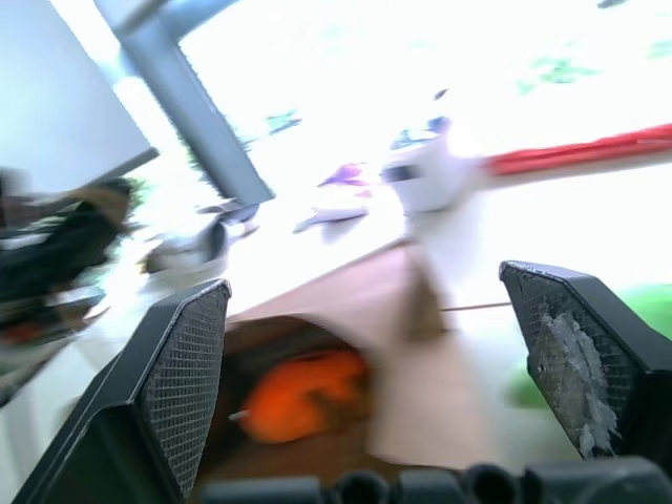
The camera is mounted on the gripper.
proximity winner the point at (61, 266) vs the point at (208, 229):
The point at (61, 266)
the point at (584, 427) distance from viewpoint:
3 inches
Distance (the point at (584, 427), the point at (61, 266)):
9 inches
greater camera distance (the point at (57, 91), the point at (460, 251)):
The point at (57, 91)
the point at (77, 57) camera range:
38 inches
the point at (460, 204) z-depth:
18 inches
